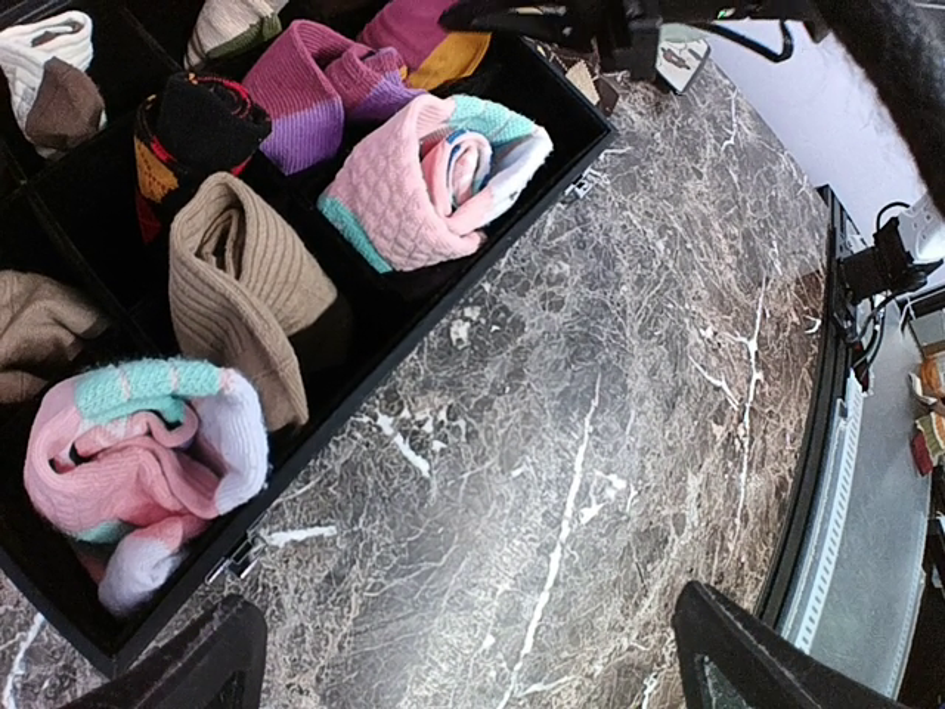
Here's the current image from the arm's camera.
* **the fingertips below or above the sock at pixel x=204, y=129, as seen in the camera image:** below
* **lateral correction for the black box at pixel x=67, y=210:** left
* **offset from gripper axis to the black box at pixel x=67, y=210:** left: 174 millimetres, up: 77 millimetres
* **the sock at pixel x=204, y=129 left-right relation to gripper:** left
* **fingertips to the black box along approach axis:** 116 millimetres
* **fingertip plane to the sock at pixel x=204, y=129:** 101 millimetres
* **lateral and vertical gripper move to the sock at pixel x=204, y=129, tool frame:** left: 90 millimetres, up: 98 millimetres
